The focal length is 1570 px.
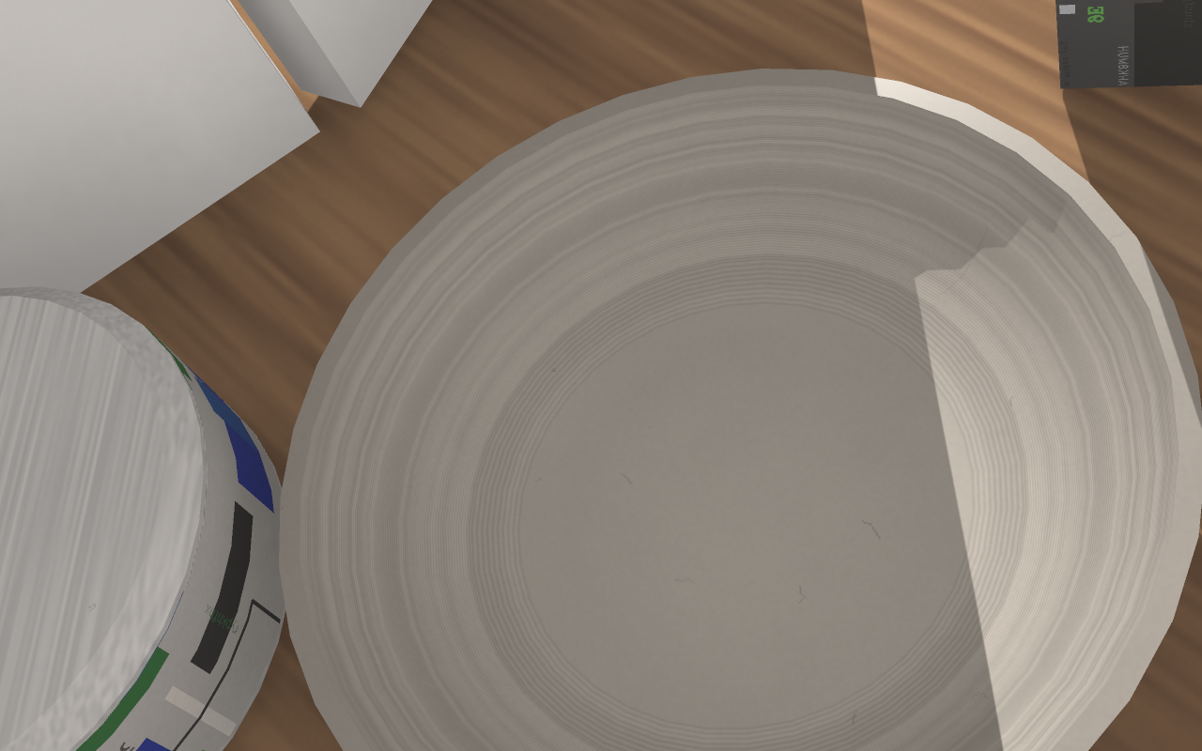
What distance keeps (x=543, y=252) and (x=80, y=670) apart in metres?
0.09

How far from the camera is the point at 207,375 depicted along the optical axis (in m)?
0.26

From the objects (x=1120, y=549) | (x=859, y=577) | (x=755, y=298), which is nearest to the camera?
(x=1120, y=549)

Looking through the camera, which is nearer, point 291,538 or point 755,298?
point 291,538

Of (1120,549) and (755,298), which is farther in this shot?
(755,298)

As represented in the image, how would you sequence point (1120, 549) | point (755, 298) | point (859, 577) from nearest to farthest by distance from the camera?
1. point (1120, 549)
2. point (859, 577)
3. point (755, 298)

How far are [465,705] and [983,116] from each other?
10.6 cm

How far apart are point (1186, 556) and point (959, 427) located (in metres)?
0.04

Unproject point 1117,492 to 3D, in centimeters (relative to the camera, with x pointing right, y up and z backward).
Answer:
(6.3, -1.4, -19.3)

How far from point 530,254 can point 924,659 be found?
0.08m

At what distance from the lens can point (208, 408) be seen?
22.4cm

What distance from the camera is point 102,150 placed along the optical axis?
26.0 cm

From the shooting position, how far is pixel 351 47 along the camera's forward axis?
0.884ft

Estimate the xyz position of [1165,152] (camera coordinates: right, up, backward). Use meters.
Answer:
(0.083, 0.033, -0.230)

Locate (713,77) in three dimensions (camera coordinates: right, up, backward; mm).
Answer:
(16, 44, -230)

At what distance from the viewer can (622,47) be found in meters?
0.27

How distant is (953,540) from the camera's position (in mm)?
207

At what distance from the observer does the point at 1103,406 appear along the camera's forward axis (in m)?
0.20

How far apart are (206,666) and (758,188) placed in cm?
10.4

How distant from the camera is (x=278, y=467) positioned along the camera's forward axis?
0.25 meters

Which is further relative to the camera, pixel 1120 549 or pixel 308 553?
pixel 308 553

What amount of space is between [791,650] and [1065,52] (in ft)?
0.32

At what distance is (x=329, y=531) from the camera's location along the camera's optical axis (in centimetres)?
21.6
